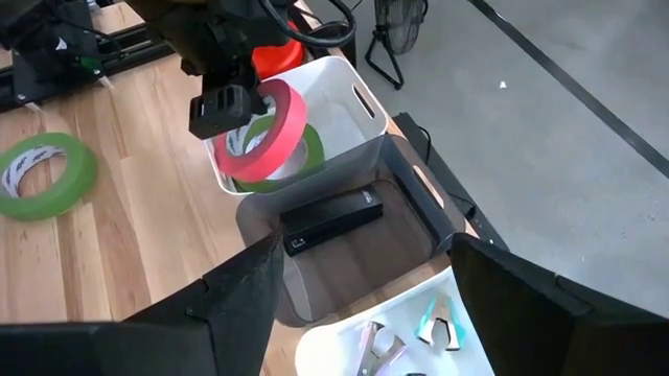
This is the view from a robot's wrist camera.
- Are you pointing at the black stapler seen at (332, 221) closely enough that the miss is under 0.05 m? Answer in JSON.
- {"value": false}
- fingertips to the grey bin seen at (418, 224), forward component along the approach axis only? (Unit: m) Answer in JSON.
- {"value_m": 0.266}
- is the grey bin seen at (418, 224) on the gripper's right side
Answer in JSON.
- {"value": true}
